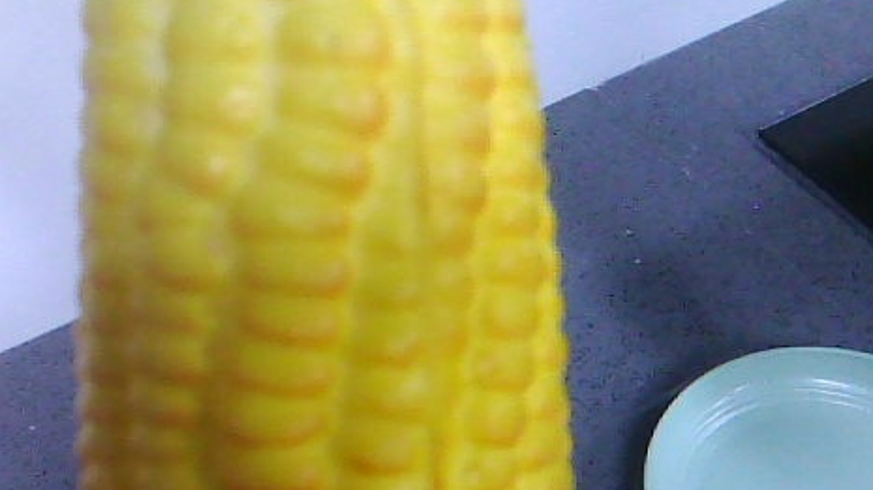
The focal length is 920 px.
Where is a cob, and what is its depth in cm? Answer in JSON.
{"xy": [327, 442], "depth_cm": 7.6}
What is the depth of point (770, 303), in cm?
55.9
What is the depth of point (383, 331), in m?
0.076
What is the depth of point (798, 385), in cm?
51.0
